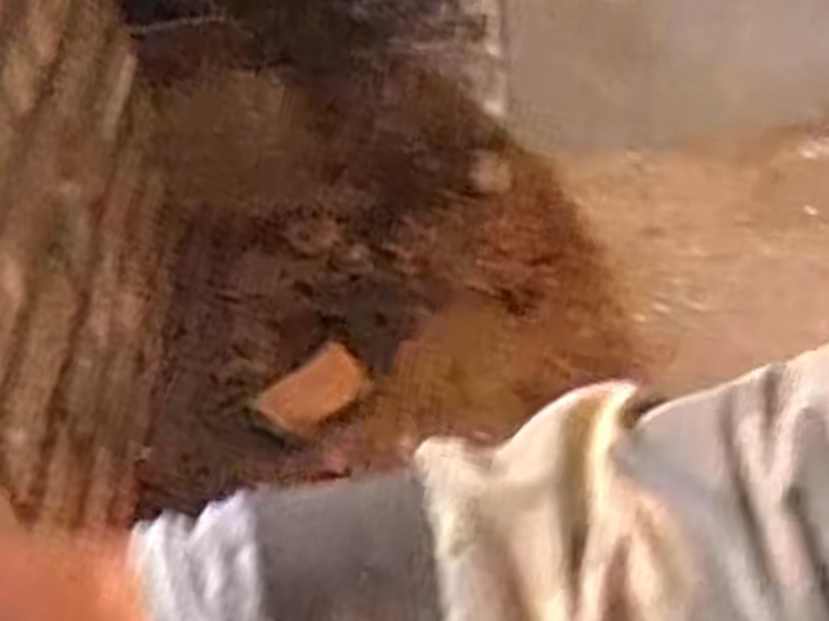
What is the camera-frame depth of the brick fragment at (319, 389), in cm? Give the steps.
Opposite edges: (269, 425), (358, 359)
Real size across the view ≈ 10.4 cm
Size in pixels = √((358 − 269)² + (425 − 359)²) = 111 px
Focal length ≈ 1220 px
Distance from the camera = focal length × real size ÷ size in pixels = 1220 × 10.4 ÷ 111 = 114.3 cm
